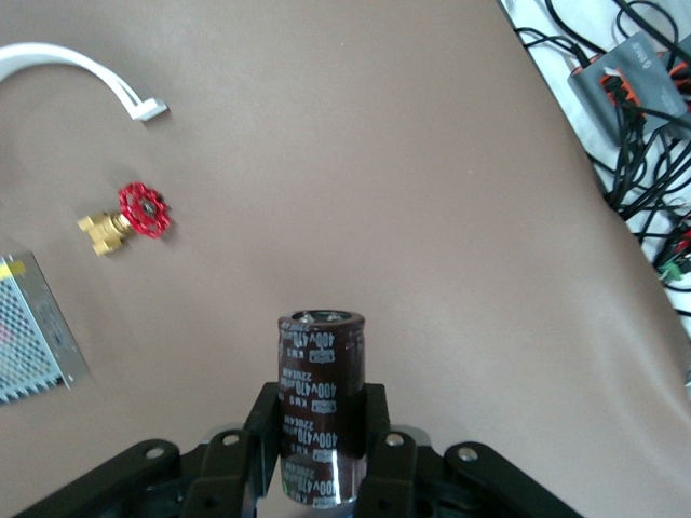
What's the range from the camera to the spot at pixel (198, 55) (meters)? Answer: 0.380 meters
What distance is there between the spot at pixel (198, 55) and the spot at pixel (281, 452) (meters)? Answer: 0.367 meters
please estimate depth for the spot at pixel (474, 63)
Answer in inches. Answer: 16.3 inches
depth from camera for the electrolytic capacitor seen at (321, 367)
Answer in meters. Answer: 0.132 meters
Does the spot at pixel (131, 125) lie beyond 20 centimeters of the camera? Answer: yes
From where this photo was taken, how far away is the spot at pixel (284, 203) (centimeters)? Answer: 41.3 centimeters
